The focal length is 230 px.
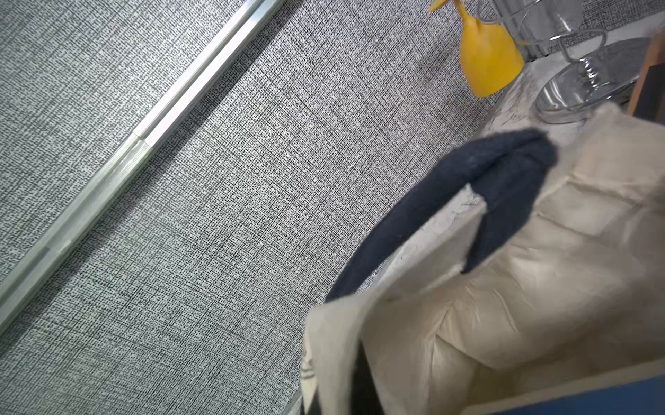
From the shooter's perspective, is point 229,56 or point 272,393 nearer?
point 229,56

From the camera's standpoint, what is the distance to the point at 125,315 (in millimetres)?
377

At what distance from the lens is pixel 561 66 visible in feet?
1.517

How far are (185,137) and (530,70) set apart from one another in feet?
2.421

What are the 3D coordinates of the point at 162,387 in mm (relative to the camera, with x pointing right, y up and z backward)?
(-313, -292, -409)

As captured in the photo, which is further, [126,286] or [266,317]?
[266,317]

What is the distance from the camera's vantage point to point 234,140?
1.336 feet

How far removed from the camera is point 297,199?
46.0 centimetres

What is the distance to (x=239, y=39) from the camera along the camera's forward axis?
1.202 feet

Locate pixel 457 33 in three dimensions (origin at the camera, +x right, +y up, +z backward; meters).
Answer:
(0.274, 0.386, -0.535)

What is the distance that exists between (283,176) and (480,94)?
0.392m

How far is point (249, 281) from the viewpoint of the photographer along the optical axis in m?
0.446

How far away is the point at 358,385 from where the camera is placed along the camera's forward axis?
0.212 ft

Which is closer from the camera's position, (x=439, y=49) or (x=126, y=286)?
(x=126, y=286)

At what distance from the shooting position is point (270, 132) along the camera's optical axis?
427 mm

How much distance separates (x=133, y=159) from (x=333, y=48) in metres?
0.379

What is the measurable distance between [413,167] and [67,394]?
723 millimetres
